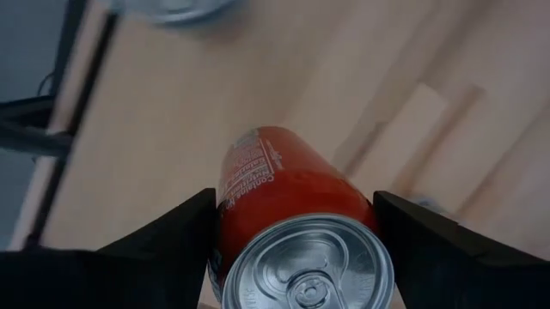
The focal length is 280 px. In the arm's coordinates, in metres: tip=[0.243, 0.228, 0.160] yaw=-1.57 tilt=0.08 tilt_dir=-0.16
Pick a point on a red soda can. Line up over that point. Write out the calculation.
Red soda can: at (301, 250)
Going straight down, the gripper lands at: (302, 205)
Offset right in the picture ≈ -0.003 m
Offset up in the picture ≈ 0.001 m
Picture right, in the arm's axes = (cos(yaw), sin(yaw)) = (cos(-1.57), sin(-1.57)) = (0.001, -1.000)
Picture up, in the arm's axes = (-sin(yaw), cos(yaw)) = (1.000, 0.001)
Move = offset right × picture right + offset up × picture up = -0.003 × (0.001, -1.000) + 0.001 × (1.000, 0.001) = (0.001, 0.003) m
Goal = tip + move = (0.243, 0.228) + (0.001, 0.003) = (0.244, 0.231) m
Length of the move = √(0.001² + 0.003²) = 0.003 m
Already lined up (within 0.02 m)? 0.003 < 0.02, so yes
